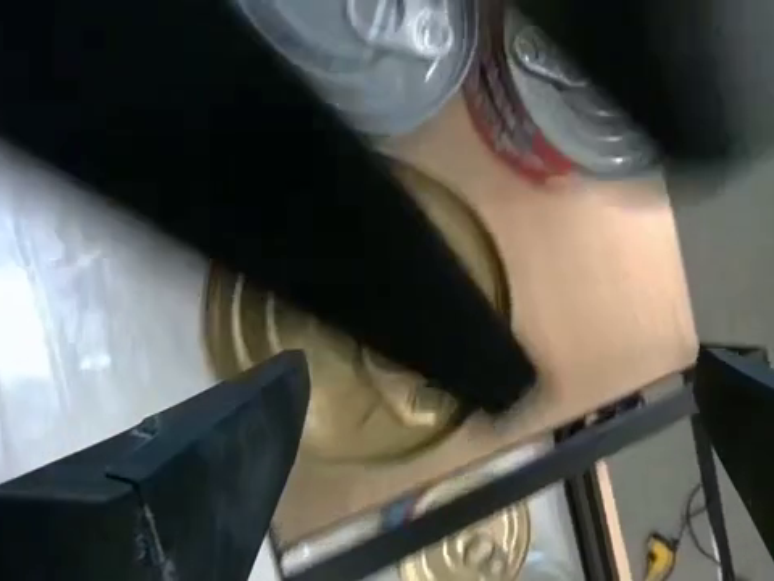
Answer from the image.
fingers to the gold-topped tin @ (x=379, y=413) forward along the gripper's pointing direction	5.5 centimetres
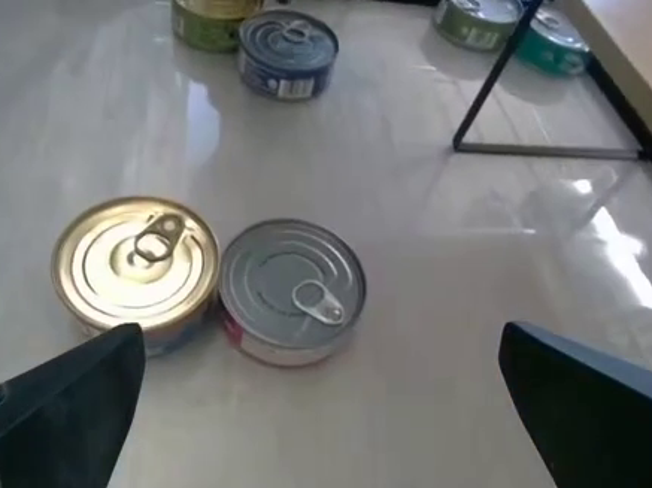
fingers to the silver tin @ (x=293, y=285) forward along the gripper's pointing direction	15.6 centimetres
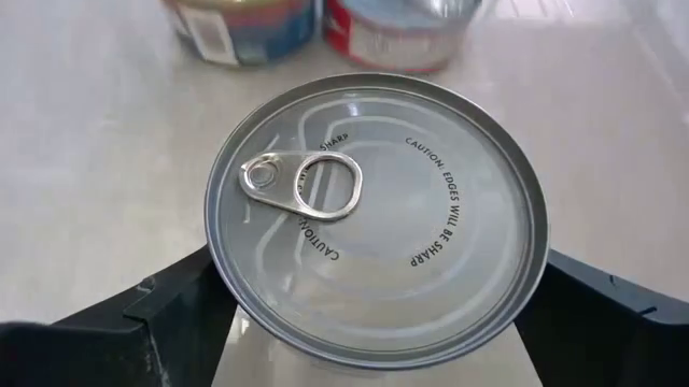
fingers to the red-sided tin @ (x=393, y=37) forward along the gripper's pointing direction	8.5 centimetres
